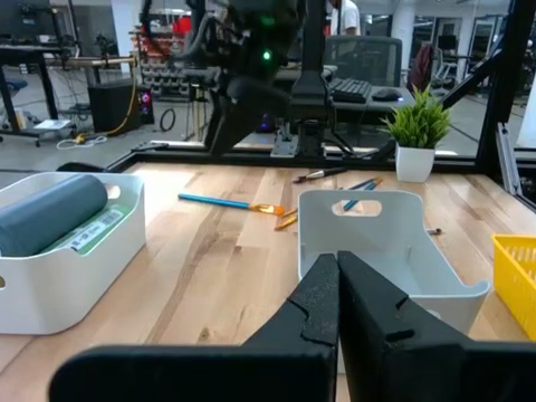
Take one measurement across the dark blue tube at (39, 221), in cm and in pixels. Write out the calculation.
True span ~ 5.3 cm
Opposite edges: (25, 197), (53, 242)
Span in the image = sqrt((53 - 25)**2 + (242 - 197)**2) = 53 px
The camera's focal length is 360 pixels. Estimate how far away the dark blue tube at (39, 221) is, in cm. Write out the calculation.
Depth = focal length * true span / span in the image = 360 * 5.3 / 53 = 36.0 cm
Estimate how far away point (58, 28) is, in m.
3.15
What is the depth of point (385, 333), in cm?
6.1
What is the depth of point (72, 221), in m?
0.38
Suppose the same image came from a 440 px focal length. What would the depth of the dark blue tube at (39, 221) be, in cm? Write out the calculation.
Depth = focal length * true span / span in the image = 440 * 5.3 / 53 = 44.0 cm
